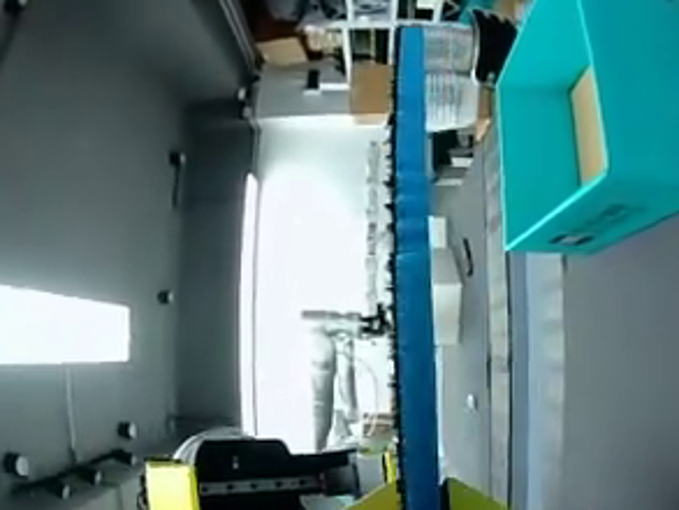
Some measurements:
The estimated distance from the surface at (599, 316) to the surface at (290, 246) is 4.42 m.
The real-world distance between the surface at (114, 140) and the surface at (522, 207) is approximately 3.95 m.
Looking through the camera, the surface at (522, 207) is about 0.73 m away.
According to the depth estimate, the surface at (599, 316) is 0.66 m from the camera.
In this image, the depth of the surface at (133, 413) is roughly 4.01 m.
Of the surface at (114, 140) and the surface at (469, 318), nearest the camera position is the surface at (469, 318).
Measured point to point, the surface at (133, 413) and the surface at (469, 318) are 3.48 m apart.
